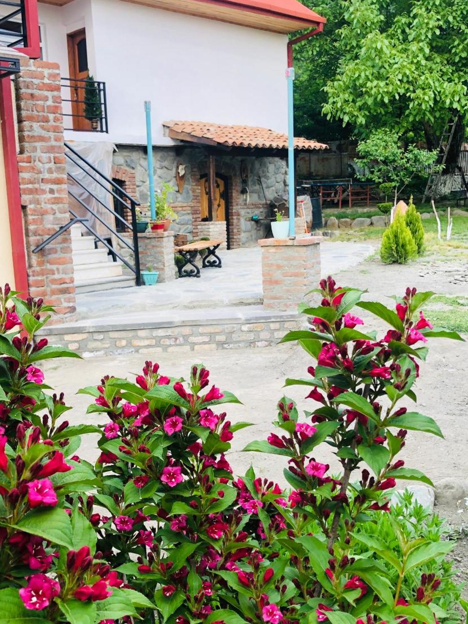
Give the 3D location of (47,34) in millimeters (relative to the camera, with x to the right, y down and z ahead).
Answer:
(-3530, -5253, 13553)

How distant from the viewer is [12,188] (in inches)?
282

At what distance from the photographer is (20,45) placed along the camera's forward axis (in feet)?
28.4

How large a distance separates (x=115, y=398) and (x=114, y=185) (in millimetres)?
9469

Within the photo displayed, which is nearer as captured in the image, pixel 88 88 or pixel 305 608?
pixel 305 608

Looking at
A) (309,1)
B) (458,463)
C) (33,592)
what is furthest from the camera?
(309,1)

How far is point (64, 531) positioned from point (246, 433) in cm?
396

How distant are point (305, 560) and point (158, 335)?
19.7 feet

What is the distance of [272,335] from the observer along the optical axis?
7.86 metres

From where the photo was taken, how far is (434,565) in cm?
240

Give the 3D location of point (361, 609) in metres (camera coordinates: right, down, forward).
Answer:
(0.27, 0.63, 1.49)

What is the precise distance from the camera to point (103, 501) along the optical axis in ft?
5.83

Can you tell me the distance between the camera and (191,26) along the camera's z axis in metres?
15.2

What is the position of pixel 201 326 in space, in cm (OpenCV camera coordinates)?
(-35, 16, 779)

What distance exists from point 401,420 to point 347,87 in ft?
71.0

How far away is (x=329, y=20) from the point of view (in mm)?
24740

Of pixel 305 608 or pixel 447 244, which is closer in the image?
pixel 305 608

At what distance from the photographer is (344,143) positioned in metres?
27.8

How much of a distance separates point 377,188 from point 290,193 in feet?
61.2

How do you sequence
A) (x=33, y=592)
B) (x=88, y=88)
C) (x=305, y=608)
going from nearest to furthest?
(x=33, y=592) < (x=305, y=608) < (x=88, y=88)

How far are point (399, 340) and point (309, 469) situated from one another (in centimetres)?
40

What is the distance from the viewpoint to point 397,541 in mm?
2539
